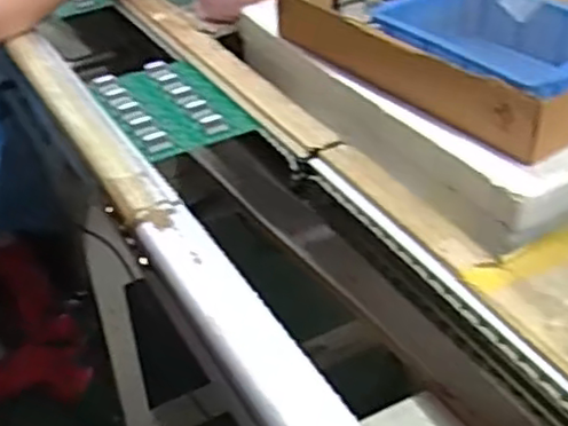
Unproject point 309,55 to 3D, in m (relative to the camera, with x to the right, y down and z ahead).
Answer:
(0.025, -0.165, 0.813)

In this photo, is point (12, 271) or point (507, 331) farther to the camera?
point (12, 271)

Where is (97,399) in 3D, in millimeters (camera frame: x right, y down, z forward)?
(-349, 348, 1375)

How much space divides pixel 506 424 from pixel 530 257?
0.130 metres

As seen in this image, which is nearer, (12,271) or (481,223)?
(481,223)

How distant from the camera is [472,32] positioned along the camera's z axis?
2.582 ft

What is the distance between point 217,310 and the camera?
1.794ft

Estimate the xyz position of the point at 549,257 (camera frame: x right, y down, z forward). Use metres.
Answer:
(0.199, 0.034, 0.599)

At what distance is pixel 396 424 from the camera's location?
613 mm

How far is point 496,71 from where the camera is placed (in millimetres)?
636

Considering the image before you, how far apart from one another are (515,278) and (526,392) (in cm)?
8.4

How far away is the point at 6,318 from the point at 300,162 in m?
1.000

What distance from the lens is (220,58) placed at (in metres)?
0.887

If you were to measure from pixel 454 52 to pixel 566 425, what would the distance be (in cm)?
32.1

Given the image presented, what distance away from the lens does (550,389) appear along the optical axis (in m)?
0.507

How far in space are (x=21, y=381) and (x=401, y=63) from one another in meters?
0.958

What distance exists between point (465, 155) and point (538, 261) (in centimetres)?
11.7

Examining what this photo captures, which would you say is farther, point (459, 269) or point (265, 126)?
point (265, 126)

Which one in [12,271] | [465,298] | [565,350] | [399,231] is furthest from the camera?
[12,271]

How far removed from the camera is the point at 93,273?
0.992 metres

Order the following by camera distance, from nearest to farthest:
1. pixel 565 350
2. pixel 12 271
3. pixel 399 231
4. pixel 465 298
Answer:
pixel 565 350
pixel 465 298
pixel 399 231
pixel 12 271

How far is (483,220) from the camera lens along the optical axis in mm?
636

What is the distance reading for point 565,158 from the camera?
64.2 cm
